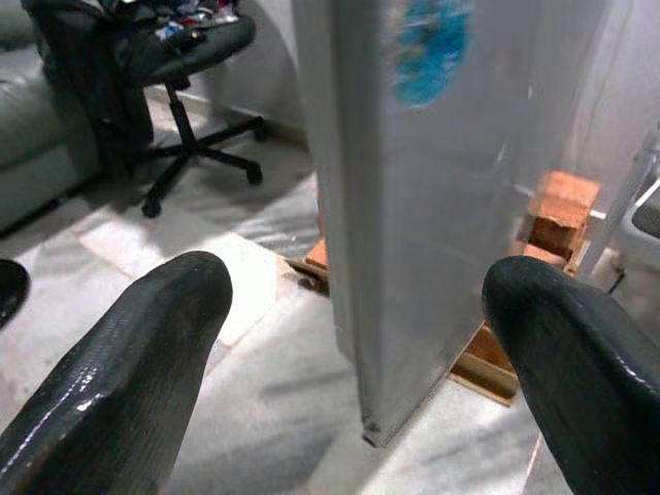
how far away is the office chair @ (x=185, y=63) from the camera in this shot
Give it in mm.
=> Roughly 1094 mm.
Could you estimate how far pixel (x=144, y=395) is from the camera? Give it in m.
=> Roughly 0.063 m.
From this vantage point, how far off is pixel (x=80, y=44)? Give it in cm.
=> Roughly 96.5 cm.
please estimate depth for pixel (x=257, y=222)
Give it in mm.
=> Roughly 1278 mm.
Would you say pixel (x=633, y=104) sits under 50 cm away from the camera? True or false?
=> False.
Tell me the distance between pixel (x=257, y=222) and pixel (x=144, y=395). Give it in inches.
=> Roughly 48.6 in.
